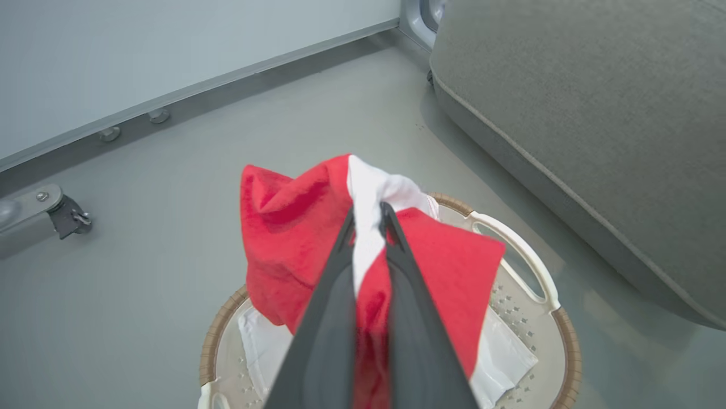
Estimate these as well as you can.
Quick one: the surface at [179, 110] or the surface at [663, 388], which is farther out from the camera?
the surface at [179, 110]
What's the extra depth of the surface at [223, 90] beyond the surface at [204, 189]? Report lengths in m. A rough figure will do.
0.13 m
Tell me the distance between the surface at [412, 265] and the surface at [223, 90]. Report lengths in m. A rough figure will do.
0.66 m
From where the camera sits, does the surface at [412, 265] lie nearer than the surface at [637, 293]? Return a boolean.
true
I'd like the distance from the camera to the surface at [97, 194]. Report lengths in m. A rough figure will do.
0.46 m
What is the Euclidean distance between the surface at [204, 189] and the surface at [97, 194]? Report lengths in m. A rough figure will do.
0.19 m
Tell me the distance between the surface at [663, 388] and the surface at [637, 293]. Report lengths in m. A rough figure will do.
0.13 m
